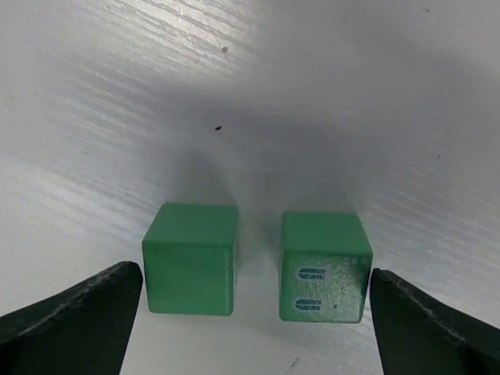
Question: Check whether the width of the green block seen at <189, 247> is under 42 millimetres. (yes/no)
Answer: Yes

